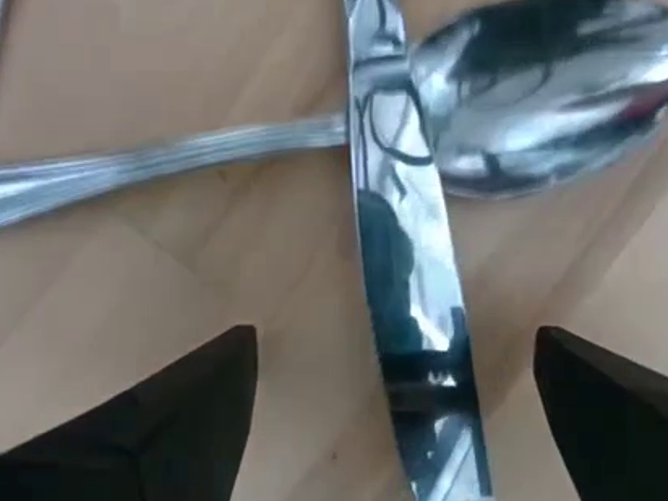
Q1. Wrist camera view: which way, up or down, to aim the gripper at the shiny table knife seen at (412, 313)?
A1. up

Q2. Give the depth of the shiny table knife seen at (412, 313) relative to the camera.
A2. 0.098 meters

Q3. how far do my fingers have to go to hit the spoon seen at (539, 86), each way
A3. 0.026 meters right, then 0.052 meters up, then 0.007 meters forward

Q4. Lateral offset, tool tip to the shiny table knife seen at (412, 313)?
A4. 0.002 meters right

